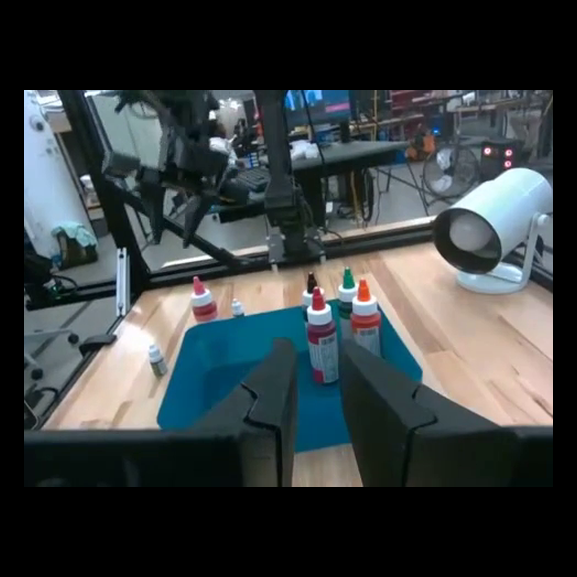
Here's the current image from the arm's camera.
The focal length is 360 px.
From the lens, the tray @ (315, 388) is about 43.5 centimeters away.
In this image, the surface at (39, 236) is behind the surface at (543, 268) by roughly 312.4 centimeters.
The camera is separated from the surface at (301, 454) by 35.1 centimeters.
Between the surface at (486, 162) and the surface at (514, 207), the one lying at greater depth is the surface at (486, 162).
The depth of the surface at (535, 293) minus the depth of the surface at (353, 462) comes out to 20.6 centimeters.
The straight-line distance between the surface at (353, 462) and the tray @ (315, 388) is 11.3 centimeters.
